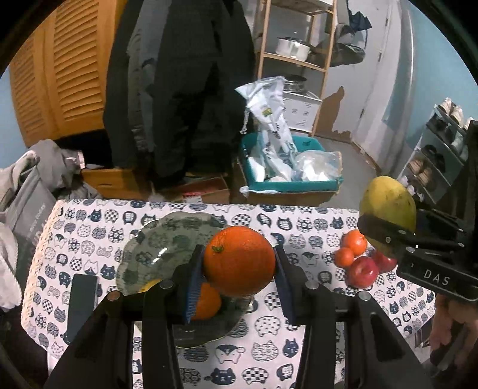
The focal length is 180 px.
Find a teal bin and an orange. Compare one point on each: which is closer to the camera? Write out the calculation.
Teal bin: at (304, 143), depth ≈ 74.2 cm
Orange: at (239, 258), depth ≈ 9.4 cm
Compare the depths: 9.4 < 74.2
Answer: orange
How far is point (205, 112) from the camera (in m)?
0.550
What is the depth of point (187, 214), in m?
0.382
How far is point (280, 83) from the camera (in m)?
0.516
